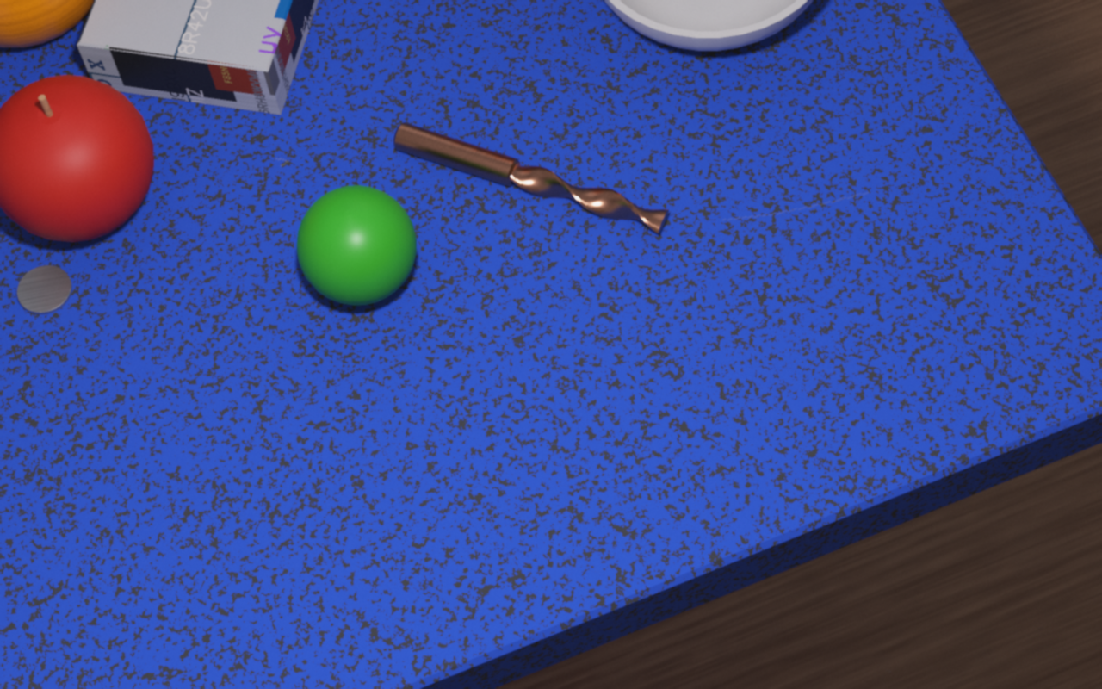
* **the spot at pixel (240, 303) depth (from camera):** 0.801 meters
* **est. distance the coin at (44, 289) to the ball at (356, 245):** 0.127 meters
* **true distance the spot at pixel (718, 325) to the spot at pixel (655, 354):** 0.025 meters
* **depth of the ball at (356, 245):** 0.763 meters
